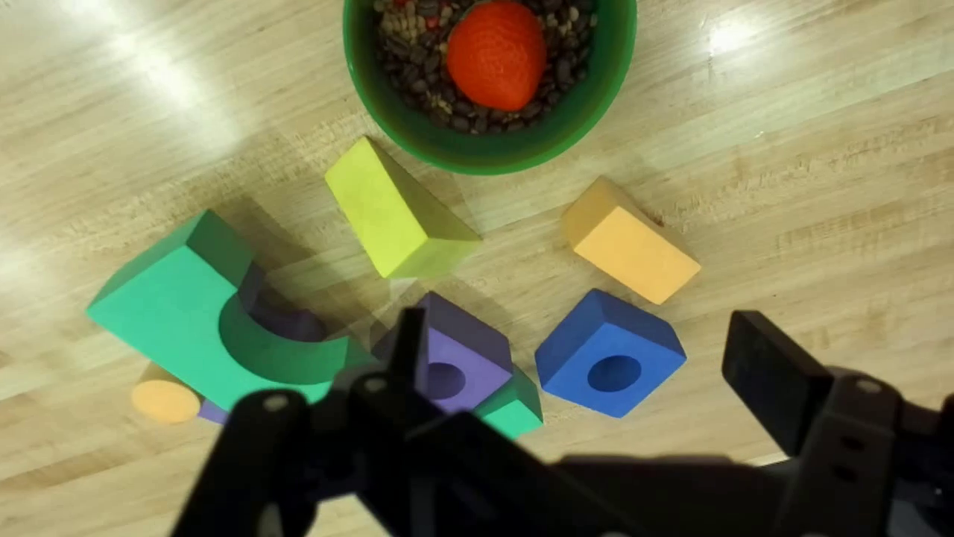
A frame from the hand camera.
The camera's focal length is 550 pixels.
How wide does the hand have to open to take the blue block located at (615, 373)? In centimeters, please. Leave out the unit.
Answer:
8.1
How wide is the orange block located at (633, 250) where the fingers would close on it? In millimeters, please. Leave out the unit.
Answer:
40
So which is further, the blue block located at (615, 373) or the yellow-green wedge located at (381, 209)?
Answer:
blue block
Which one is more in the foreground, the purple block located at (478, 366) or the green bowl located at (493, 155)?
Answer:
green bowl
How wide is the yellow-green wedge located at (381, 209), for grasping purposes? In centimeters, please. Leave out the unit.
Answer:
5.2
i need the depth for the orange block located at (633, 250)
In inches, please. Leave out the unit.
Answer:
12.5
